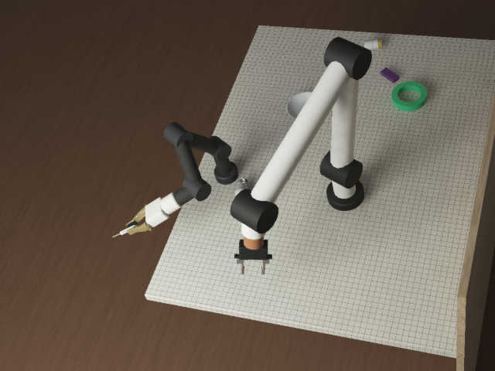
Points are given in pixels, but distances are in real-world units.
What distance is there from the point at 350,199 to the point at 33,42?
259.9cm

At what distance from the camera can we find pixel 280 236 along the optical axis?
2.458m

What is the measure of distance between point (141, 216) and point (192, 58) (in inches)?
71.45

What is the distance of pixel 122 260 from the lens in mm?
3423

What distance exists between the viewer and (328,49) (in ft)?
6.981

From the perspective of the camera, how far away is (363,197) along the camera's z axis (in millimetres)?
2478

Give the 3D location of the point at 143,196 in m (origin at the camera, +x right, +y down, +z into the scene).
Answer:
(-0.459, 0.049, 3.613)

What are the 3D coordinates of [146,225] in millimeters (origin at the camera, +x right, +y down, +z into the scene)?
(-295, 116, 2391)

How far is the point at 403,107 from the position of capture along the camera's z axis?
104.58 inches

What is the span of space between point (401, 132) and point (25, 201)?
188.7cm

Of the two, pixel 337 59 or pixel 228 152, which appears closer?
pixel 337 59

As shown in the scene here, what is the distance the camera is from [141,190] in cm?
363.8

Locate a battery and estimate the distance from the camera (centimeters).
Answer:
(373, 44), 284.4 centimeters

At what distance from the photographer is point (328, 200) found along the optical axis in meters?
2.485

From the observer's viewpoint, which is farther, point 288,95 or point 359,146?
point 288,95

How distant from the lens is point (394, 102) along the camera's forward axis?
2677 millimetres

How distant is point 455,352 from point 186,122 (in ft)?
6.677

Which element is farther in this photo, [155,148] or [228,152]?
[155,148]
